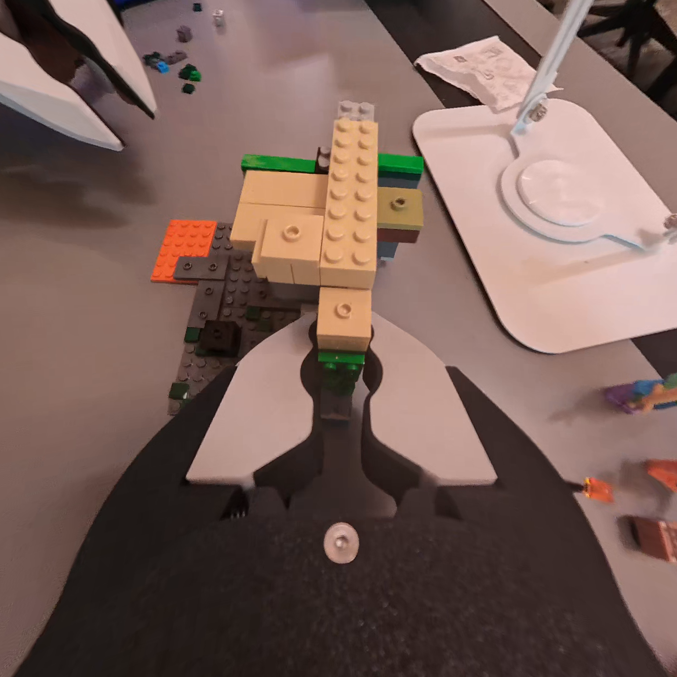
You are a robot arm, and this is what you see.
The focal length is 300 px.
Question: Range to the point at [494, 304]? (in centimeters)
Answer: 18.6cm

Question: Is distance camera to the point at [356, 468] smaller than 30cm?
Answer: Yes

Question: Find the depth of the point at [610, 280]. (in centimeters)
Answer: 19.6cm

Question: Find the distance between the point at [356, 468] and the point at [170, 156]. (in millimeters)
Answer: 262mm

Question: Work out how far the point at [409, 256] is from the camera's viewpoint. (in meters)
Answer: 0.203m

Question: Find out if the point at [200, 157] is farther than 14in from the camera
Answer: No

